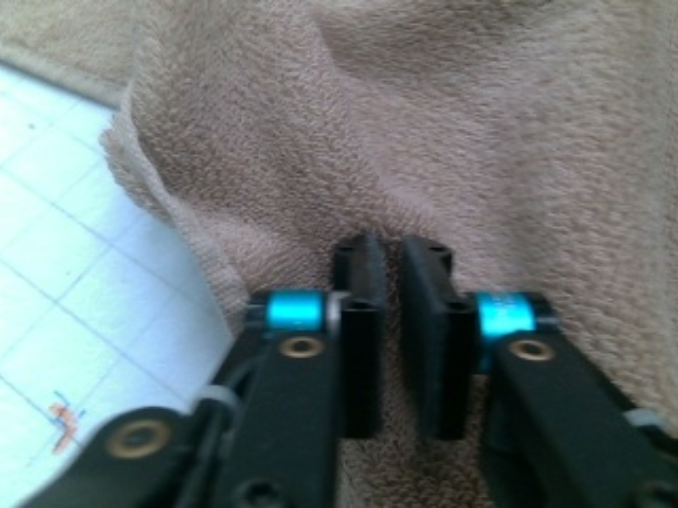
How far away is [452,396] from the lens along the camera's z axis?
79 millimetres

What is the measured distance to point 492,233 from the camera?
0.111m

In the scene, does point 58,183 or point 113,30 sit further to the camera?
point 113,30

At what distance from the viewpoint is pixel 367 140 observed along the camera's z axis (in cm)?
13.1

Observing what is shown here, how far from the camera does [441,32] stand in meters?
0.151

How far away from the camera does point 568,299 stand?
0.314ft

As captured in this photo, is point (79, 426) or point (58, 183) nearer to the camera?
point (79, 426)

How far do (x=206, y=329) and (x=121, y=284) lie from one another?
0.091ft

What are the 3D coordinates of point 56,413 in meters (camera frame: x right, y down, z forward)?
(-0.065, 0.037, 0.105)

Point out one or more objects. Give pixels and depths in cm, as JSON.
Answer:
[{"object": "towel", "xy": [532, 138], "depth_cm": 12.3}]

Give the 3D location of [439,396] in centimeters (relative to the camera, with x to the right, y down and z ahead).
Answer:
(1.7, 2.4, 7.8)

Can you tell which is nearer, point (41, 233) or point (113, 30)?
point (41, 233)

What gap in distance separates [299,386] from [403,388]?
0.118 ft

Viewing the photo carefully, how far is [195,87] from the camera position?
0.119 m

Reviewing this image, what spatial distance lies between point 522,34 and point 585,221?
8.0 centimetres

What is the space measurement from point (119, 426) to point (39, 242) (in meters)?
0.089

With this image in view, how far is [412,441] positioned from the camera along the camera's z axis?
0.087 m

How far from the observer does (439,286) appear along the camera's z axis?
83 millimetres
